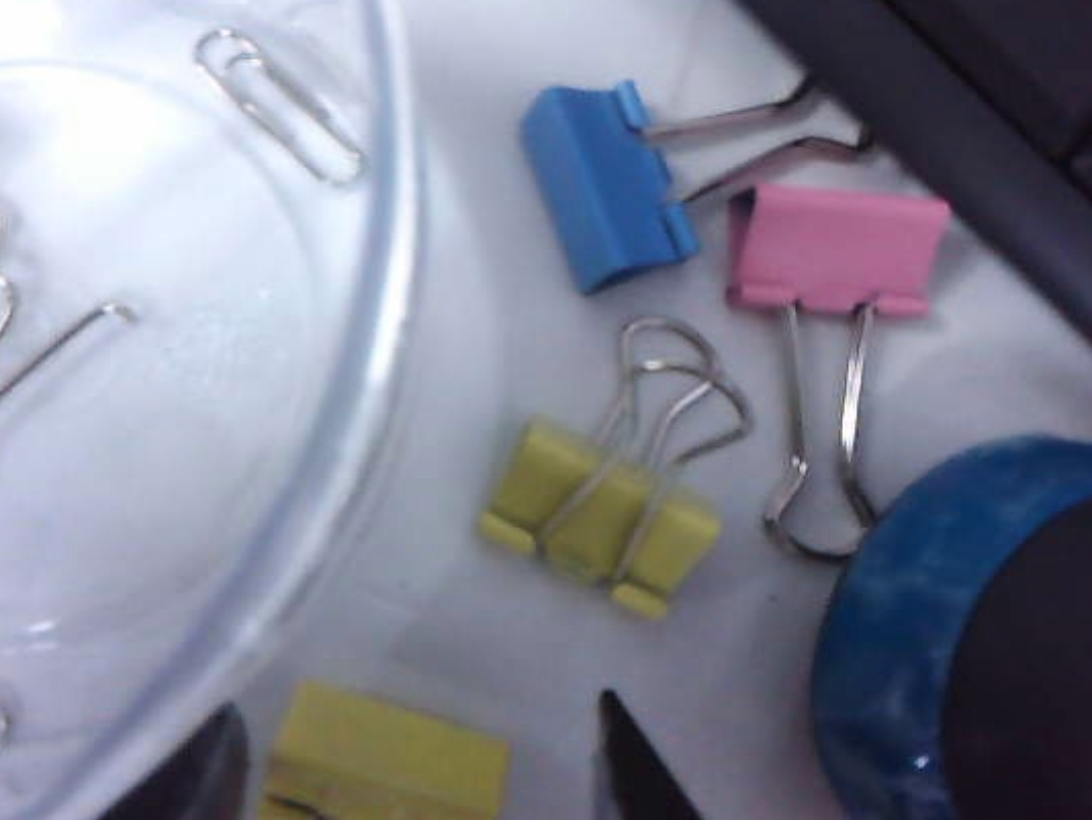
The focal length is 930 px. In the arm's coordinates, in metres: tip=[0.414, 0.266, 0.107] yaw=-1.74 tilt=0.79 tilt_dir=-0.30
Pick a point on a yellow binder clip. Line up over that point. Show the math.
Yellow binder clip: pixel (385, 761)
Where the gripper would land: (422, 682)
Gap right in the image: about -0.004 m
Gap up in the image: about -0.008 m
Image right, in the arm's axes = (cos(yaw), sin(yaw)) = (cos(-1.74), sin(-1.74)) = (-0.168, -0.986)
Image up, in the arm's axes = (-sin(yaw), cos(yaw)) = (0.986, -0.168)
Move = gap right * image right + gap up * image up = -0.004 * (-0.168, -0.986) + (-0.008) * (0.986, -0.168) = (-0.007, 0.005) m
Target = tip + move = (0.414, 0.266) + (-0.007, 0.005) = (0.407, 0.271) m
Length of the move = sqrt((-0.007)^2 + 0.005^2) = 0.009 m
Lined up to begin with (within 0.02 m)? 0.009 < 0.02, so yes
